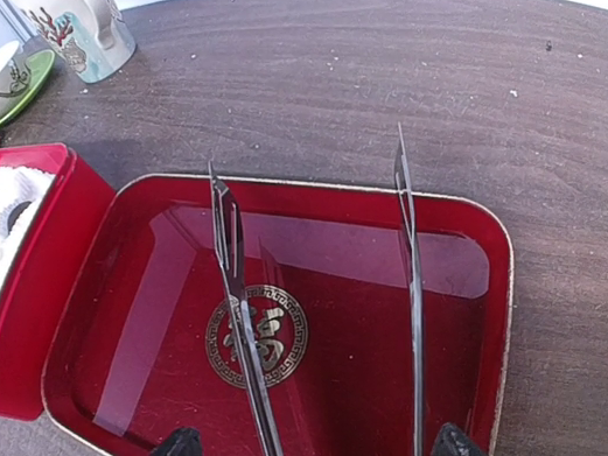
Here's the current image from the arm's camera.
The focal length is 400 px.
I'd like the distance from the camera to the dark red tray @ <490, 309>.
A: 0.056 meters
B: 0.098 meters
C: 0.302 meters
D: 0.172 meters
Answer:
D
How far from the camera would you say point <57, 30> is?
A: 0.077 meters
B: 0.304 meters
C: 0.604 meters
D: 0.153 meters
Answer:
B
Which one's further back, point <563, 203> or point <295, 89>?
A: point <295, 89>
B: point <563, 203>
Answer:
A
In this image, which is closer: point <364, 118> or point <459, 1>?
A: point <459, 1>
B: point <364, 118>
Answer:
B
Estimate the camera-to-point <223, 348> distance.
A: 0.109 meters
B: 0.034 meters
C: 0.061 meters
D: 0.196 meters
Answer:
D
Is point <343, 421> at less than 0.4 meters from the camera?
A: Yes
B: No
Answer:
A
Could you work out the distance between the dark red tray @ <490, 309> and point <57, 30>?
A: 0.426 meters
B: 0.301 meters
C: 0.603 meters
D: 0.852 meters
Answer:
A
